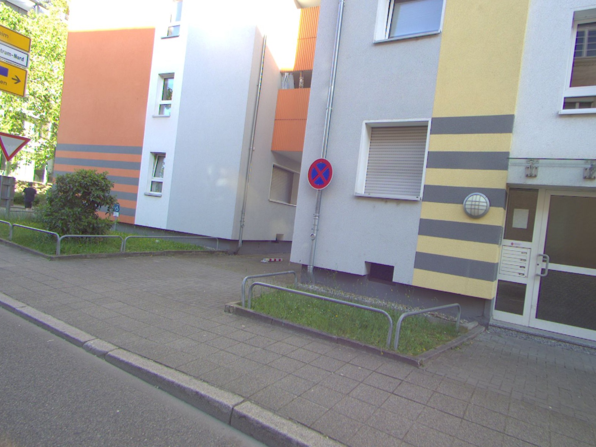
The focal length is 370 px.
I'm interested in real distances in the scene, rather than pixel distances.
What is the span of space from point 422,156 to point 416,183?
1.57 feet

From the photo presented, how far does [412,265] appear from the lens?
20.3 feet

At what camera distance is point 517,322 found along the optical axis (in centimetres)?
566

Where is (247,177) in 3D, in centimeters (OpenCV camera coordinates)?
(-162, -143, 1221)

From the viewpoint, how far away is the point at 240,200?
12.2 meters

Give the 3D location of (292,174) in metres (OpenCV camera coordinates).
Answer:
(-0.20, -1.97, 15.47)

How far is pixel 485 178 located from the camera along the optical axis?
18.6 feet

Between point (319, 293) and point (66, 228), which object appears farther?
point (66, 228)

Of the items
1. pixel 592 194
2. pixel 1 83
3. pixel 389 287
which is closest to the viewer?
pixel 592 194

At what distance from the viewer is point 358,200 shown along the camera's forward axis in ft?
22.5

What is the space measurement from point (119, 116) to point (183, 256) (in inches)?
296

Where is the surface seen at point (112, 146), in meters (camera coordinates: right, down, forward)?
(-7.24, -2.89, 15.04)

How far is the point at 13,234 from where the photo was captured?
32.6 ft

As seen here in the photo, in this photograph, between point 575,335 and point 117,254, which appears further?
point 117,254

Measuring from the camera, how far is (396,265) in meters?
6.36

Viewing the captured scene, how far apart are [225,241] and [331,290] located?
6.13m

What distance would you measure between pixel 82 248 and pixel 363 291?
6796 millimetres

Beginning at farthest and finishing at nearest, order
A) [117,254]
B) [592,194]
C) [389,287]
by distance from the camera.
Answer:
[117,254] > [389,287] > [592,194]

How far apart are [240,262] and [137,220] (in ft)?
18.6

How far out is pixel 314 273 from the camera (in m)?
7.37

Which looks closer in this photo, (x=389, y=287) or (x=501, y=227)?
(x=501, y=227)

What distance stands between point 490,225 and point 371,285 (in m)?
2.31

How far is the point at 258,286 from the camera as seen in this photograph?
754cm
